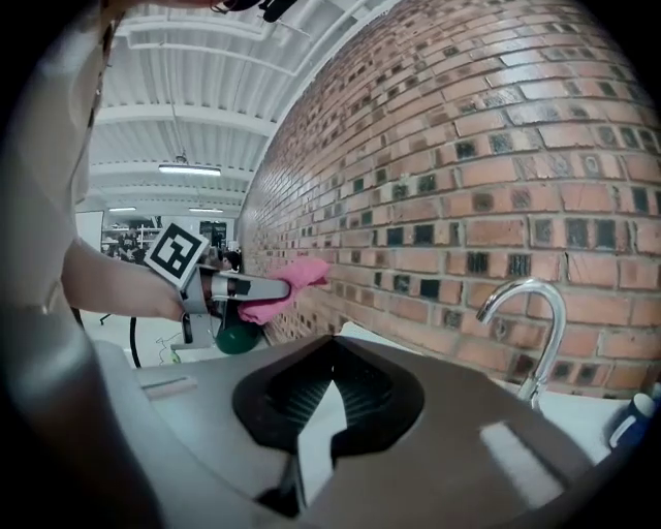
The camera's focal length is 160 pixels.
Input: Give the depth of the point at (305, 331) relative to the camera. Reply in plain English.
Output: I'd say 32.6 inches.
Input: depth of the point at (223, 147)
Reply in plain English.
Output: Somewhere near 82.5 inches.
Input: How far does the camera sit from the point at (460, 279)? Reply in plain English.
Output: 10.4 inches or so.
